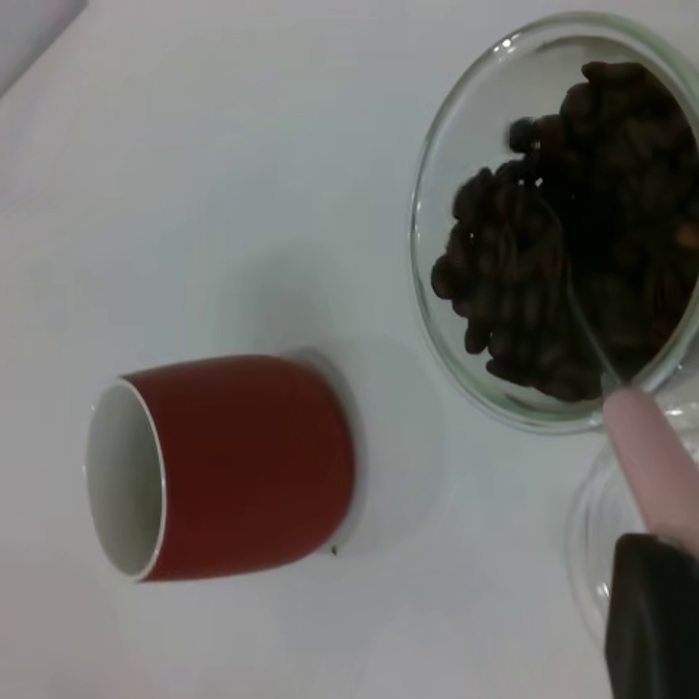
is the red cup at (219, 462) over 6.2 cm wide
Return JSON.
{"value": true}
